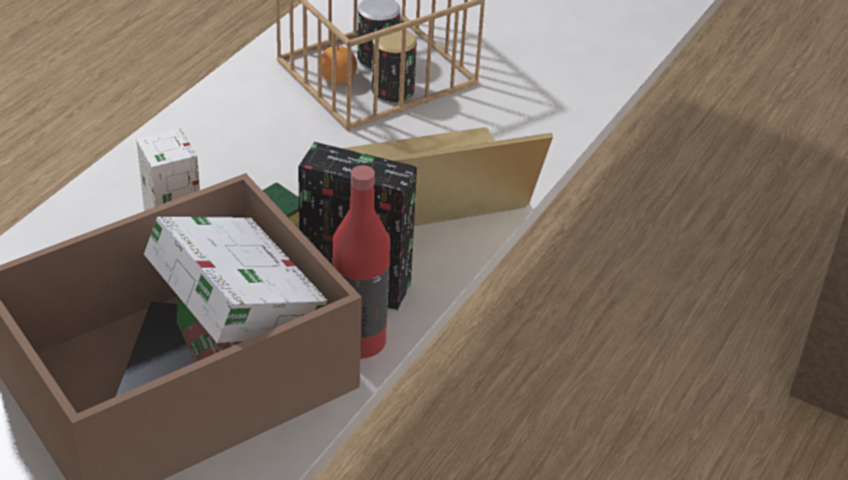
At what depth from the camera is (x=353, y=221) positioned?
6.180 ft

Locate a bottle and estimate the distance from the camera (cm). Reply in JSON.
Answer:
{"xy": [365, 260], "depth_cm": 189.8}

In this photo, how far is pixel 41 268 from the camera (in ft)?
6.28

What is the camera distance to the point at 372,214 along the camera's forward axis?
1885mm

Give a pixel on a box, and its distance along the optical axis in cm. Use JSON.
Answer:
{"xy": [230, 275], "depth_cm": 184.5}

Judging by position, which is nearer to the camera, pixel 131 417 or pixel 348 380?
pixel 131 417

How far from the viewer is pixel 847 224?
268.8 centimetres

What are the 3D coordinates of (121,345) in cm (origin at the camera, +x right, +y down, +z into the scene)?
(-42.0, 14.6, 201.4)

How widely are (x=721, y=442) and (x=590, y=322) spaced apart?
406mm

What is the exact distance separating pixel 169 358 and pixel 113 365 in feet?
0.29

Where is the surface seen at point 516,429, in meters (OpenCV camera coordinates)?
(0.185, 0.379, 2.902)

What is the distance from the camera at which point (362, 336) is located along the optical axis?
6.530 ft

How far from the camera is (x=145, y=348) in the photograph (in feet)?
6.45

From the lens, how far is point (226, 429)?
6.106 ft

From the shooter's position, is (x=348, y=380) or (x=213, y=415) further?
(x=348, y=380)

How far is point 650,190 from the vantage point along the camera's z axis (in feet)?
11.46

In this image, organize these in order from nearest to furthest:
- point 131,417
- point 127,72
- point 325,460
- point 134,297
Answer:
1. point 131,417
2. point 325,460
3. point 134,297
4. point 127,72

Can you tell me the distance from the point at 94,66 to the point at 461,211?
72.47 inches

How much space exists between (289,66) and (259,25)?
147.9cm
